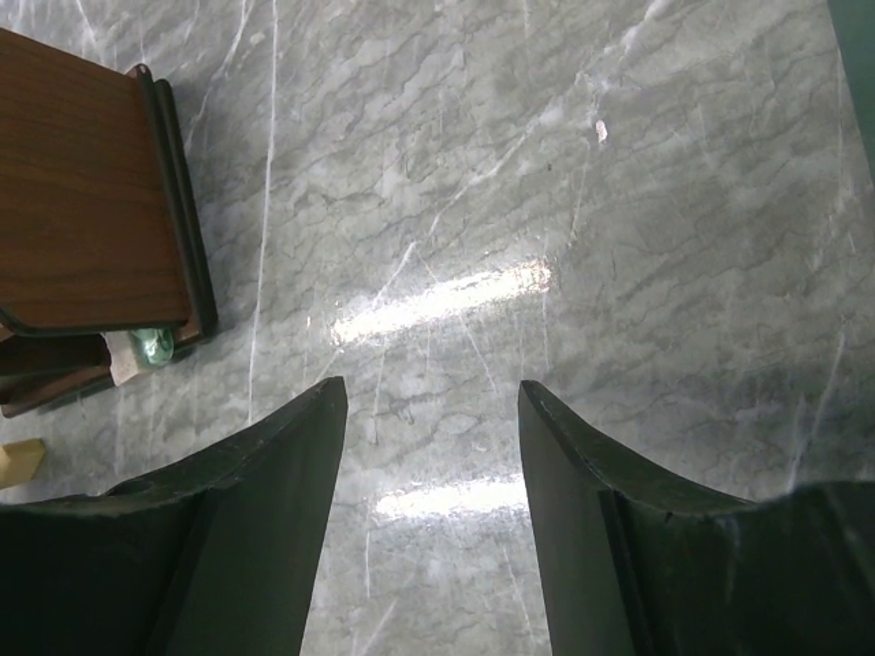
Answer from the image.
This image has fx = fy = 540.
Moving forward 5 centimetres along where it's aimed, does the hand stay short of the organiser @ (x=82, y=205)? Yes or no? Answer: yes
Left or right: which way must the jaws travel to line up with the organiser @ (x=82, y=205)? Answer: Looks like left.
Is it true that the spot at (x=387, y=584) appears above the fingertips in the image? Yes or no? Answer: No.
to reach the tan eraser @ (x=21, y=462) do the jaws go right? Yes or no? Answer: no
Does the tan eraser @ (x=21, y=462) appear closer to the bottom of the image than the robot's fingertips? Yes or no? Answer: Yes.
